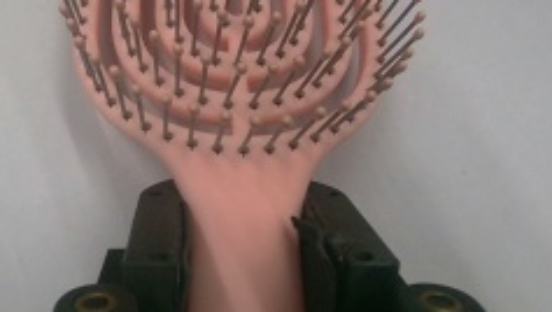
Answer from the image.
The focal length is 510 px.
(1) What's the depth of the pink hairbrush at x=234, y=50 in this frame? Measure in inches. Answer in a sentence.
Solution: In this image, the depth of the pink hairbrush at x=234, y=50 is roughly 3.5 in.
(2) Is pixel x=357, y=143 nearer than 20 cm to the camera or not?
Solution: yes
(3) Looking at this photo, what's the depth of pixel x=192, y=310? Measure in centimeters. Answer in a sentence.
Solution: Seen from the camera, pixel x=192, y=310 lies at a depth of 8.1 cm.
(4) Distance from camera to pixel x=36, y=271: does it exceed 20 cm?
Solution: no
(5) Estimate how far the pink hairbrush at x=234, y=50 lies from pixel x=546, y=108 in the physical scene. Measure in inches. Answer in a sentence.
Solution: Pixel x=546, y=108 and the pink hairbrush at x=234, y=50 are 3.7 in apart.
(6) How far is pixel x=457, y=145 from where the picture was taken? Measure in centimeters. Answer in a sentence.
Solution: The range from the camera to pixel x=457, y=145 is 13.5 cm.
